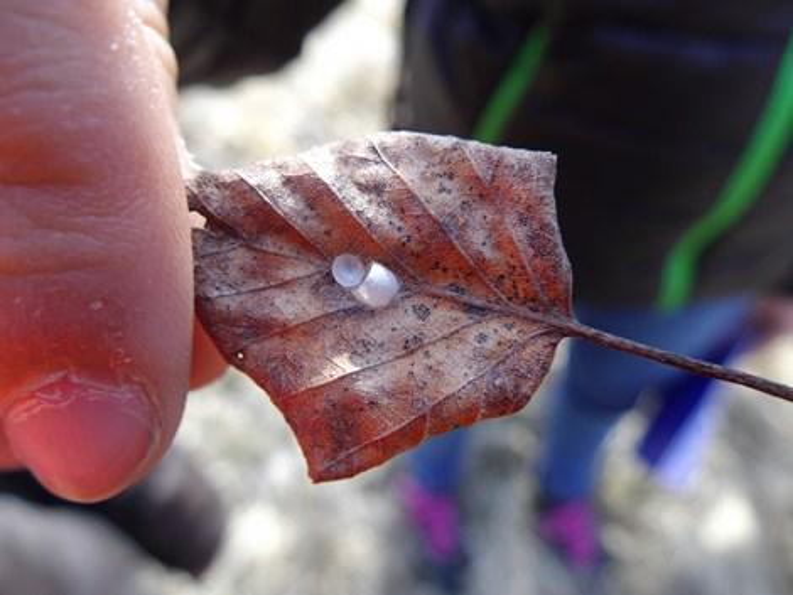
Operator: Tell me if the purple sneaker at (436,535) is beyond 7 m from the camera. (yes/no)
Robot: no
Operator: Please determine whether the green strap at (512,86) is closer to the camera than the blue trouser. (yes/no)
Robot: yes
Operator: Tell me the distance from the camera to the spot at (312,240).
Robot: 1.53 m
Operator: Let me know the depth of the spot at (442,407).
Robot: 1.48 m
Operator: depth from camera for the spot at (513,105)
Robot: 2.32 m
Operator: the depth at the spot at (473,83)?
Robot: 2.36 m
